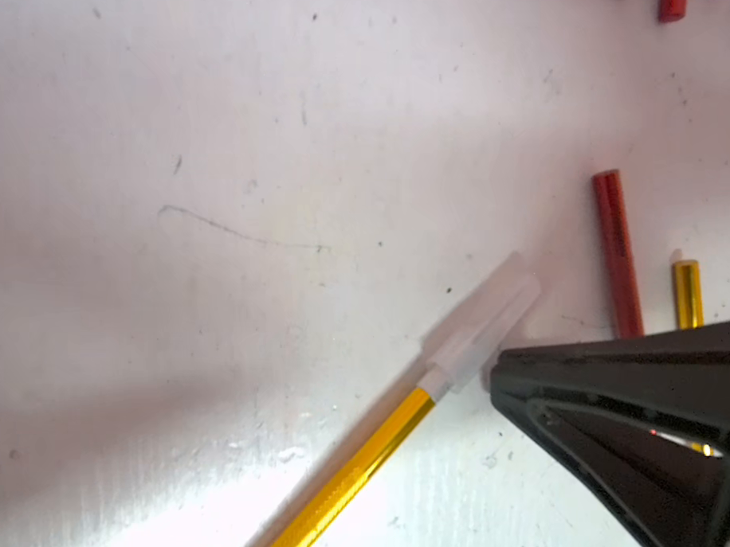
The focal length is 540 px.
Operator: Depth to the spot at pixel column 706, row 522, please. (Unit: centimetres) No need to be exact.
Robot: In this image, the depth of the spot at pixel column 706, row 522 is roughly 15 centimeters.
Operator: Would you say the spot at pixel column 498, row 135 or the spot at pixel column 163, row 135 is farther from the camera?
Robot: Of the spot at pixel column 498, row 135 and the spot at pixel column 163, row 135, the more remote from the camera is the spot at pixel column 498, row 135.
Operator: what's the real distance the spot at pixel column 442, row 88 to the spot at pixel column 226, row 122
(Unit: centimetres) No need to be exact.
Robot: The vector from the spot at pixel column 442, row 88 to the spot at pixel column 226, row 122 has a length of 6 centimeters.
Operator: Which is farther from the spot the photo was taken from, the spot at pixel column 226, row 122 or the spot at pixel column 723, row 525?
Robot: When the spot at pixel column 226, row 122 and the spot at pixel column 723, row 525 are compared by camera distance, the farther is the spot at pixel column 723, row 525.
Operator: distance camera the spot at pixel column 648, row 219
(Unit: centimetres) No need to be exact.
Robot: Along the camera's viewing axis, the spot at pixel column 648, row 219 is 21 centimeters out.
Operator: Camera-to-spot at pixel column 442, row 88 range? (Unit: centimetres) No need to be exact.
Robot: In camera coordinates, the spot at pixel column 442, row 88 has a depth of 16 centimeters.
